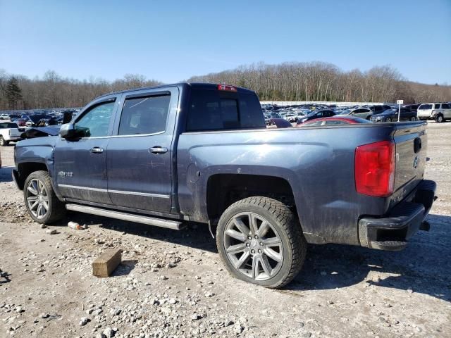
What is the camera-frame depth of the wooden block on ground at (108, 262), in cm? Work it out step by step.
Opposite edges: (119, 248), (95, 276)
Physical size across the view ≈ 38.5 cm
Size in the image = √((119 - 95)² + (276 - 248)²) = 37 px
Focal length ≈ 340 px
Distance = focal length · physical size / size in the image = 340 · 38.5 / 37 = 353.8 cm
